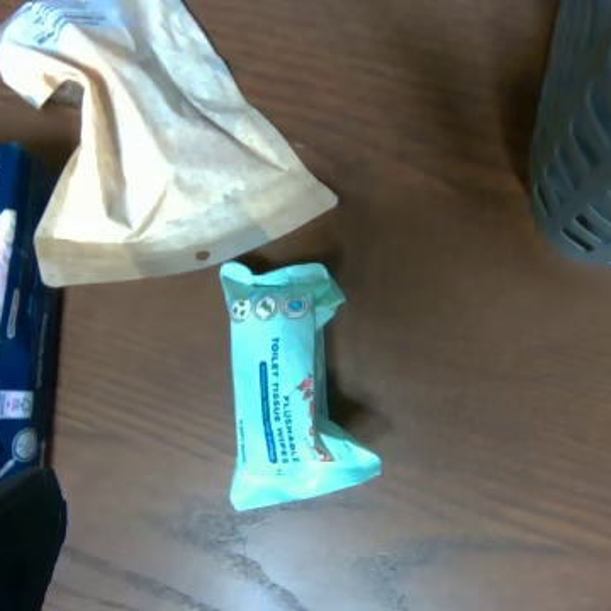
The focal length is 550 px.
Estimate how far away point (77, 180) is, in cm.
28.2
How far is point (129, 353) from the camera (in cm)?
32.0
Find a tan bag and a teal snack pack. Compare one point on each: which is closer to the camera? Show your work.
Tan bag: at (189, 185), depth ≈ 30.1 cm
Teal snack pack: at (302, 459), depth ≈ 26.0 cm
Comparison: 26.0 < 30.1
Answer: teal snack pack
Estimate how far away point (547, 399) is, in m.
0.302
